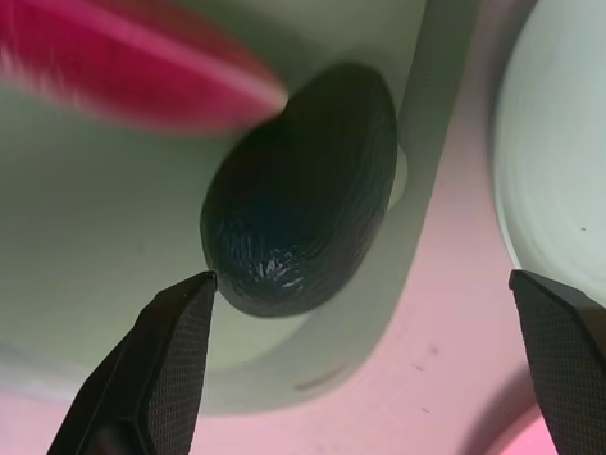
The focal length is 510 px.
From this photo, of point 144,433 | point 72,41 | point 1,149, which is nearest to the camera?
point 144,433

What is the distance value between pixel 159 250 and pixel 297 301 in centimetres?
7.0

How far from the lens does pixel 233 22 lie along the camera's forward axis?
0.189 m

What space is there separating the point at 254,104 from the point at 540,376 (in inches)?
4.13

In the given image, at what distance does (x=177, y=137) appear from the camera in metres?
0.194

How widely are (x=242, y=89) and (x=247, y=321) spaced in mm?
100

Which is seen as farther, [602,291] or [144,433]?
[602,291]

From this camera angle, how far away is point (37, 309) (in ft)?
0.658

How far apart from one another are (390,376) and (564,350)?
133 mm

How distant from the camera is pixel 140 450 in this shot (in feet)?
0.259

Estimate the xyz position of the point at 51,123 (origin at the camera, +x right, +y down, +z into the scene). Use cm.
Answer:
(-9.1, -3.7, 18.8)

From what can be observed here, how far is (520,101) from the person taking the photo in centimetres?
20.0

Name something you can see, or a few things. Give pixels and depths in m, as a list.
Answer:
- dark green avocado [292, 194]: 0.151 m

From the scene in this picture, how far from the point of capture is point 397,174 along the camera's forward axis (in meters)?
0.203

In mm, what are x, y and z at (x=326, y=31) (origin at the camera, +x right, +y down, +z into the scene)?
(9, -73, 192)

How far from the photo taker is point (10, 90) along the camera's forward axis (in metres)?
0.184

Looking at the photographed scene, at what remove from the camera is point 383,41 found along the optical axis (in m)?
0.194

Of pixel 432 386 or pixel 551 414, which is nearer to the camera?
pixel 551 414
